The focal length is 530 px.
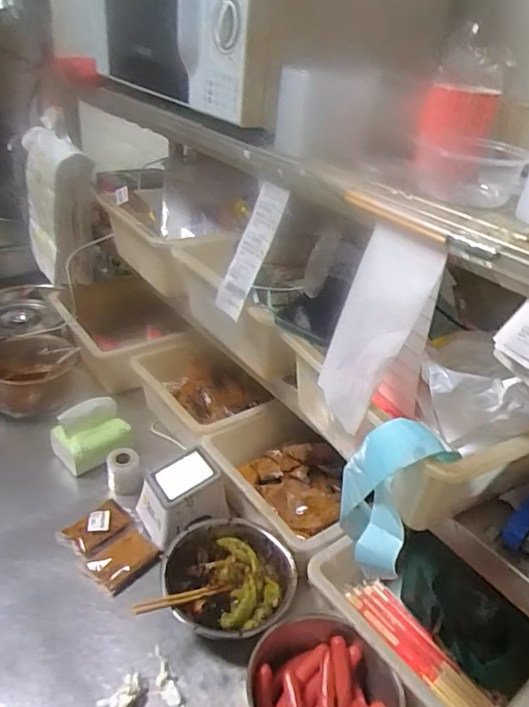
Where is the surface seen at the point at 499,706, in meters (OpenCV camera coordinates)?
(0.284, 0.427, 0.647)

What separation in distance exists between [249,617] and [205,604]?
0.065m

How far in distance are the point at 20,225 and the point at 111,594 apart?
1.816m

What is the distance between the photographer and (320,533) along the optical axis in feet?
2.468

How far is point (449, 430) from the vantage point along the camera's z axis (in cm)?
54.1

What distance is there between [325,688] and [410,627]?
15.2 centimetres

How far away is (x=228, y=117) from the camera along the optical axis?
25.06 inches

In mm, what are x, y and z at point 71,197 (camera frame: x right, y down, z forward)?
(-397, -319, 1098)

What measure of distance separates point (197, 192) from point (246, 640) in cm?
80.0

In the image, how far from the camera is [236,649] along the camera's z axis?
70.6cm

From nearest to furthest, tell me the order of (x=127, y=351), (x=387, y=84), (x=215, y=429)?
(x=387, y=84), (x=215, y=429), (x=127, y=351)

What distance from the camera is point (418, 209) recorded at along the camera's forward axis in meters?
0.483

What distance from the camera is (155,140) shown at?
1502 millimetres

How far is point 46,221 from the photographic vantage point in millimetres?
1182

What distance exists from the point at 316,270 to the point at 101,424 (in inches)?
21.25

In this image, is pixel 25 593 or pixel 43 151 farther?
pixel 43 151

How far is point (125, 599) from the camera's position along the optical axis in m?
0.760

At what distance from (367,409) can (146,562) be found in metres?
0.460

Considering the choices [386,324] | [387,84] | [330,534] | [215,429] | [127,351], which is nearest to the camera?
[386,324]

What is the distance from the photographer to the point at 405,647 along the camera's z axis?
702 mm

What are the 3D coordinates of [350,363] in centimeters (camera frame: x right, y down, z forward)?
(8.3, 0.9, 51.4)

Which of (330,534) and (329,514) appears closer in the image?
(330,534)

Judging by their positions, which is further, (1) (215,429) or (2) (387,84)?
(1) (215,429)
